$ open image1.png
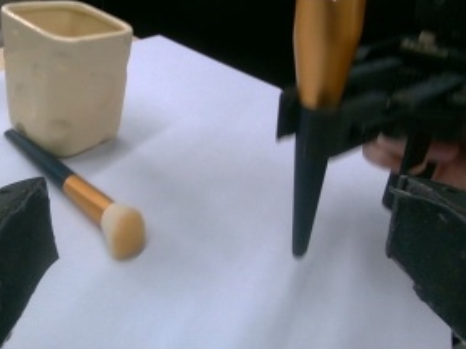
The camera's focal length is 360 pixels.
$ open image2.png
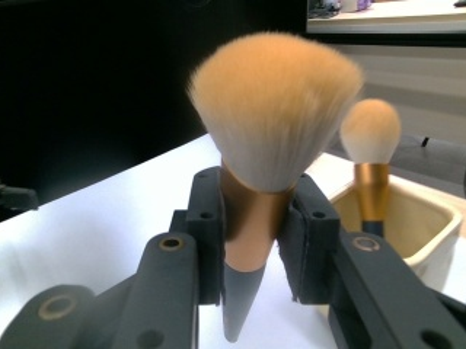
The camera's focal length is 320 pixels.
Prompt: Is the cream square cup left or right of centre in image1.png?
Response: left

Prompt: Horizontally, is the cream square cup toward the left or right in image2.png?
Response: right

